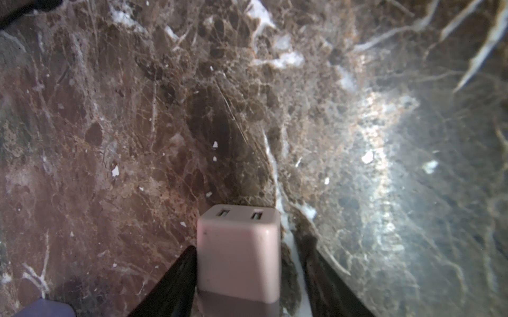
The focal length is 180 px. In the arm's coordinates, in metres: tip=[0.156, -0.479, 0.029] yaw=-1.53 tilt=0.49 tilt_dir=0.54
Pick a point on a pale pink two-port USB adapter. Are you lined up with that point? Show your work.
Pale pink two-port USB adapter: at (238, 246)
Where the gripper would land: (249, 254)
Offset right in the picture ≈ -0.001 m
Offset up in the picture ≈ 0.012 m
Picture right, in the arm's axes = (cos(yaw), sin(yaw)) = (cos(-1.53), sin(-1.53)) = (0.041, -0.999)
Picture up, in the arm's axes = (-sin(yaw), cos(yaw)) = (0.999, 0.041)
Move = offset right × picture right + offset up × picture up = -0.001 × (0.041, -0.999) + 0.012 × (0.999, 0.041) = (0.012, 0.001) m
Target = tip + move = (0.156, -0.479) + (0.012, 0.001) = (0.168, -0.478) m
Distance to move = √(0.012² + 0.001²) = 0.012 m
Lined up (within 0.02 m)? 0.012 < 0.02, so yes
